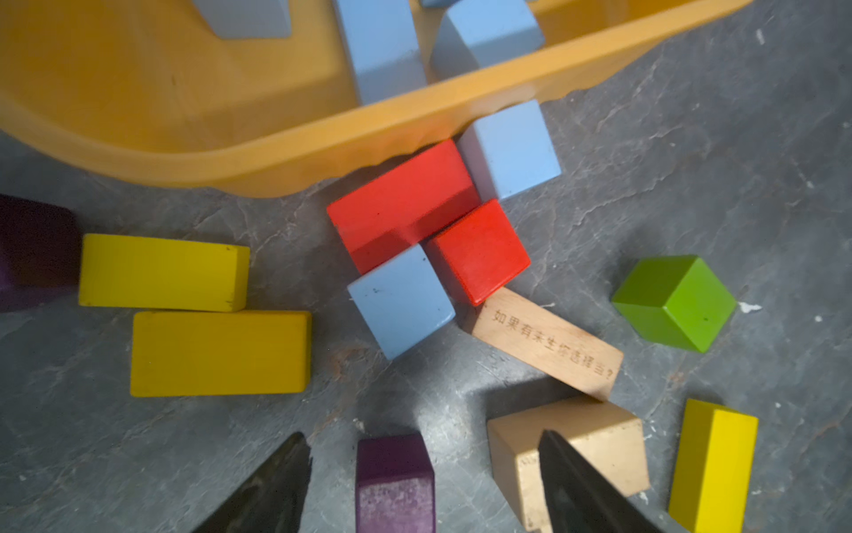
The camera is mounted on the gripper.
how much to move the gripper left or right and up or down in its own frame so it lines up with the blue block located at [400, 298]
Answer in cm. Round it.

1 cm to the left, 3 cm up

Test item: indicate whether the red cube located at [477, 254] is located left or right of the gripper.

Right

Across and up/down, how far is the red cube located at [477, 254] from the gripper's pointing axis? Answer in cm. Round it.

2 cm to the right, 4 cm up

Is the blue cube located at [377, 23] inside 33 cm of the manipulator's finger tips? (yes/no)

Yes

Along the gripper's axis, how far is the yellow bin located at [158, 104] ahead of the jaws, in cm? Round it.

7 cm

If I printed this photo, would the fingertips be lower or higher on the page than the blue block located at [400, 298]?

Lower

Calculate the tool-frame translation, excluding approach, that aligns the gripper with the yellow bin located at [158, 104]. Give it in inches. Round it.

4 in to the left, 4 in up

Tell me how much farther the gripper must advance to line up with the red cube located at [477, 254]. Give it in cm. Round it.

4 cm

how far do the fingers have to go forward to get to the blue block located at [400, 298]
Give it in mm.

29 mm

